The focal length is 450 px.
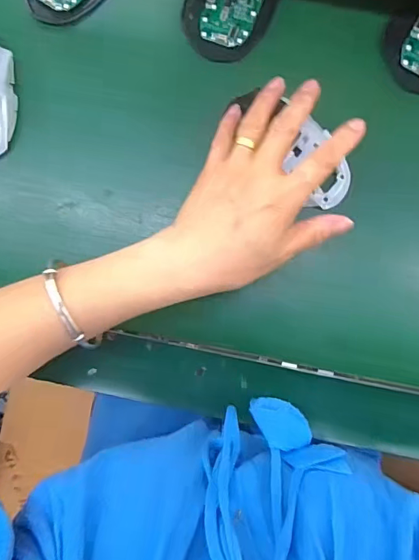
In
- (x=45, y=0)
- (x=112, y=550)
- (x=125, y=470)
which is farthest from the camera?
(x=45, y=0)

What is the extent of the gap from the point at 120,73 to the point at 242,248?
8.69 inches

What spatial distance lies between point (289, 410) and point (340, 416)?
0.06 m

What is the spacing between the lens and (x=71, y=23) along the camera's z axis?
14.39 inches

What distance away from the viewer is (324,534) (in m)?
0.25

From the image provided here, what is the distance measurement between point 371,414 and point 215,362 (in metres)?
0.13

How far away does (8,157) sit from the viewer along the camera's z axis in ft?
1.22

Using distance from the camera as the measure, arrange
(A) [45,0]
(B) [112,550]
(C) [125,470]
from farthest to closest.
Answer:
(A) [45,0]
(C) [125,470]
(B) [112,550]

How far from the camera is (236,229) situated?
27.8 centimetres

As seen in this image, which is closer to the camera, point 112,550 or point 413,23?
point 112,550

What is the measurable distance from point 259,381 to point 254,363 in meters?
0.01

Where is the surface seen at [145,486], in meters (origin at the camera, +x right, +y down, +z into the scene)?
(-0.037, 0.116, 0.268)

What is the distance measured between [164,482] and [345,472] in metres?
0.11

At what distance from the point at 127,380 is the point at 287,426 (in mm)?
133

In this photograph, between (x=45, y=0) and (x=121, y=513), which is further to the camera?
(x=45, y=0)

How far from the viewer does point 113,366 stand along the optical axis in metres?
0.37

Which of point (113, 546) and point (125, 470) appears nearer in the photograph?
point (113, 546)

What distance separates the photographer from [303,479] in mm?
283

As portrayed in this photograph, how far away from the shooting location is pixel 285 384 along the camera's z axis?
14.66 inches

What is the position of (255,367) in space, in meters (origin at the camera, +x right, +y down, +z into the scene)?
(0.037, 0.069, 0.373)

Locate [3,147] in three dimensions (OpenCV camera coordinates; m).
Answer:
(-0.176, -0.113, 0.366)

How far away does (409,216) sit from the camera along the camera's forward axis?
1.424 ft

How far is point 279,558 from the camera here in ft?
0.75
